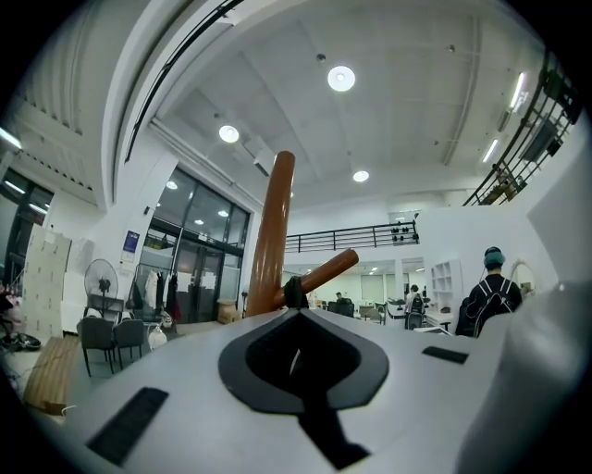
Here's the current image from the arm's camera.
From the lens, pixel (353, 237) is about 5.18 metres away.
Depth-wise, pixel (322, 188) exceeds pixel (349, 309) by 2.30 metres.
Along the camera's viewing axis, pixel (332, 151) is 4.43 metres out.
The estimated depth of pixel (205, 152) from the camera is 3.70 metres.
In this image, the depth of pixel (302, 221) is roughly 6.36 metres.
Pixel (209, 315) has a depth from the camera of 3.86 metres.
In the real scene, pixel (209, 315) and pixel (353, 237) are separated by 5.84 metres, point to point.
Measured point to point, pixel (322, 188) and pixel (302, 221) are 1.75 metres apart.
